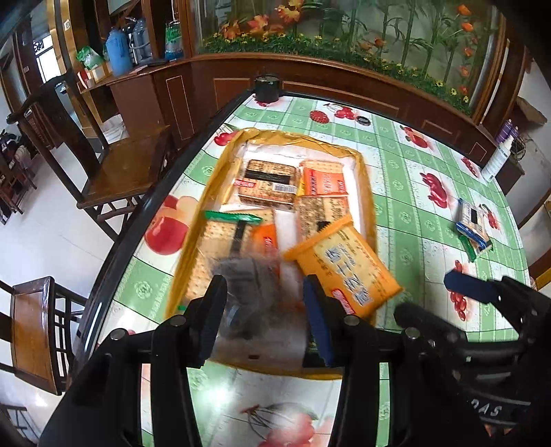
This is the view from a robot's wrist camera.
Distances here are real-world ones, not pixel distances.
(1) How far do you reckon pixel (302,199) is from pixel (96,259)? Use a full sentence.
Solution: The actual distance between pixel (302,199) and pixel (96,259) is close to 133.9 cm.
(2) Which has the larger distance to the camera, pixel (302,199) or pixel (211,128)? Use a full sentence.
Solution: When pixel (302,199) and pixel (211,128) are compared by camera distance, the farther is pixel (211,128).
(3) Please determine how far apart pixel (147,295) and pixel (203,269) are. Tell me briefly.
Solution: The estimated distance from pixel (203,269) to pixel (147,295) is 8.5 cm.
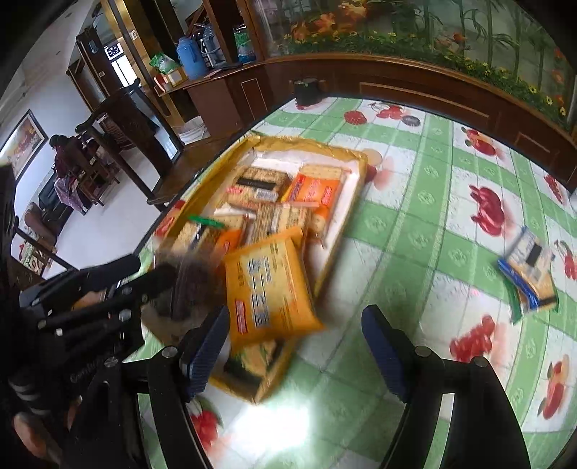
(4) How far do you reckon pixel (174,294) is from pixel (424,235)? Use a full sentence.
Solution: The actual distance between pixel (174,294) and pixel (424,235) is close to 26.5 cm.
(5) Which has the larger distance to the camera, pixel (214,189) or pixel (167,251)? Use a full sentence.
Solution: When pixel (214,189) and pixel (167,251) are compared by camera distance, the farther is pixel (214,189).
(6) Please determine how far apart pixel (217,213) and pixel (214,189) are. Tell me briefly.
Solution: The estimated distance from pixel (214,189) to pixel (217,213) is 3.4 cm.
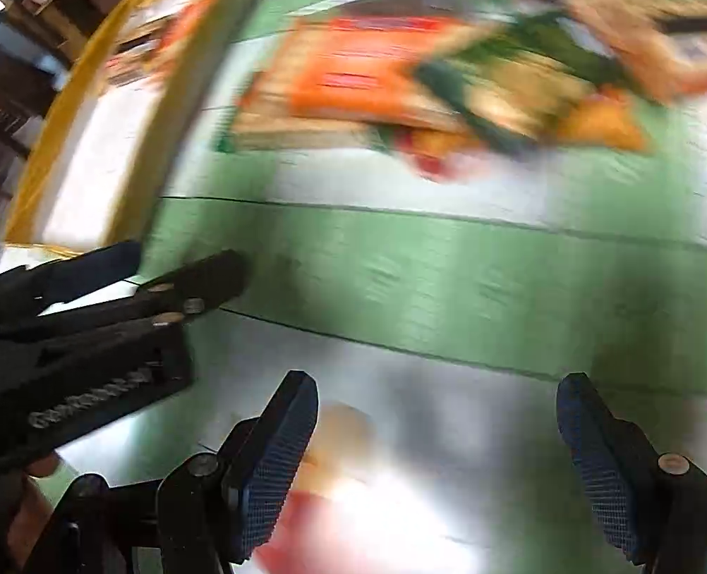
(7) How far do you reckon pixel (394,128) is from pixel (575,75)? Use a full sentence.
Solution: The actual distance between pixel (394,128) and pixel (575,75) is close to 8.4 cm.
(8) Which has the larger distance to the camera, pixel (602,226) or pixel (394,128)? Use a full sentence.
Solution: When pixel (602,226) and pixel (394,128) are compared by camera distance, the farther is pixel (394,128).
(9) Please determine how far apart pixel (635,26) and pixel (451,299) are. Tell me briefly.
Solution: The estimated distance from pixel (451,299) to pixel (635,26) is 14.8 cm.
